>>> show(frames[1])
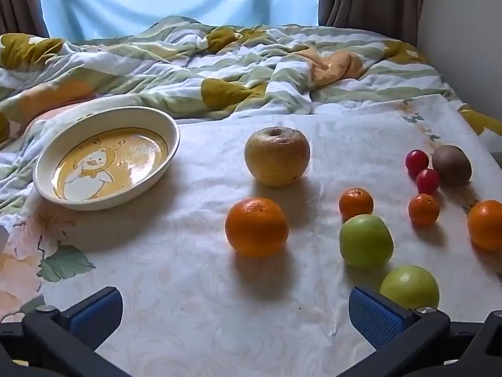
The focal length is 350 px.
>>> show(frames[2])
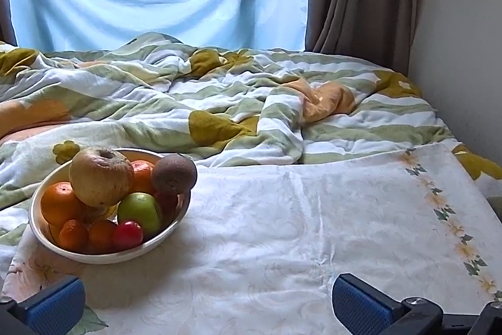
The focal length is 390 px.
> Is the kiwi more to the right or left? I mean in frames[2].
Left
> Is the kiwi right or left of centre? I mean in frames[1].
Right
